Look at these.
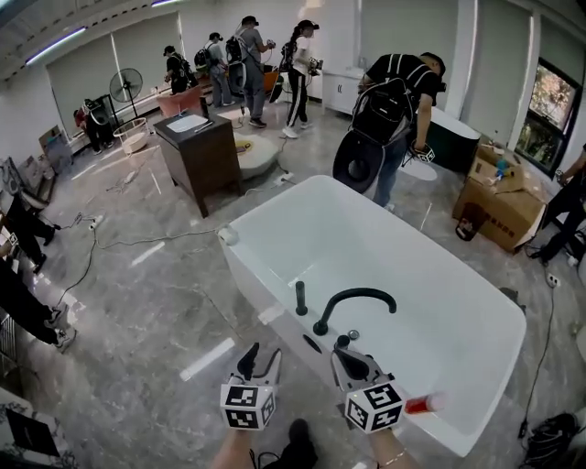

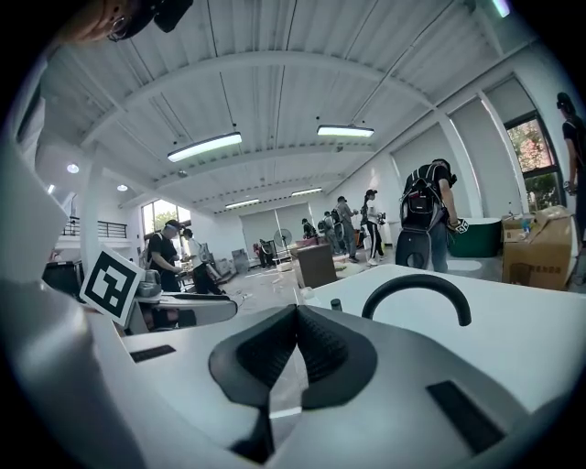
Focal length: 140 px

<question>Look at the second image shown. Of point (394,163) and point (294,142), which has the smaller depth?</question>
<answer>Point (294,142).</answer>
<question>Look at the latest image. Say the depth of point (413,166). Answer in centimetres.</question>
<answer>360 cm.</answer>
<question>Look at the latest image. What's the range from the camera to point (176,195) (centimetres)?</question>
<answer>436 cm.</answer>
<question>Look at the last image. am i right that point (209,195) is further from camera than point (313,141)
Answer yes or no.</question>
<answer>Yes.</answer>
